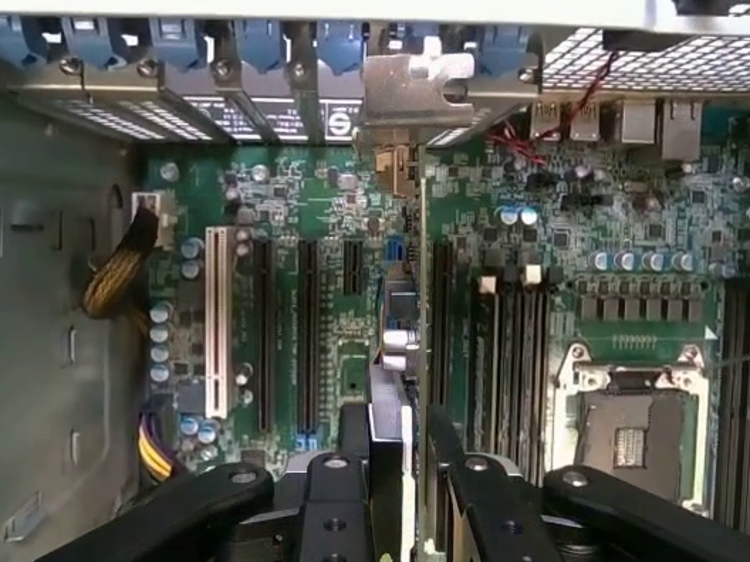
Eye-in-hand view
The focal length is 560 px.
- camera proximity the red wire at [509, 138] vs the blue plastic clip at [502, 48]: The blue plastic clip.
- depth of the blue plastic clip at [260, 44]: 14cm.
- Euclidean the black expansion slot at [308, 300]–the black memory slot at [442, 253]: 6cm.
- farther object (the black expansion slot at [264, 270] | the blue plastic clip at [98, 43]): The black expansion slot.
